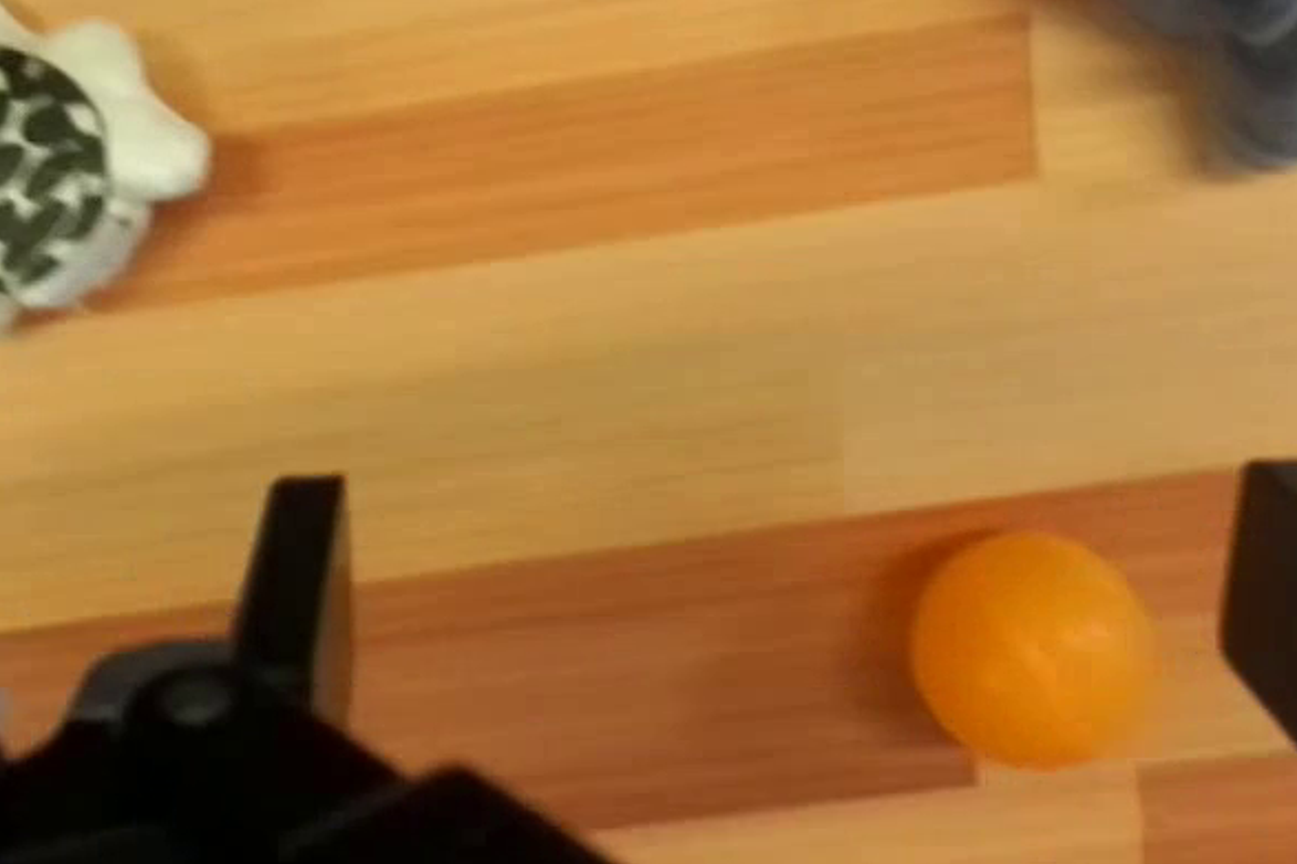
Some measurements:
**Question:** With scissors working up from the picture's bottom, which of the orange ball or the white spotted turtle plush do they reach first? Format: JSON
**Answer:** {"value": "the orange ball"}

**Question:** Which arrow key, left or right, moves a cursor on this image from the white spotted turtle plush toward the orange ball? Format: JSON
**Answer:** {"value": "right"}

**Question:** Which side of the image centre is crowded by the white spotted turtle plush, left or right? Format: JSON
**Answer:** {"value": "left"}

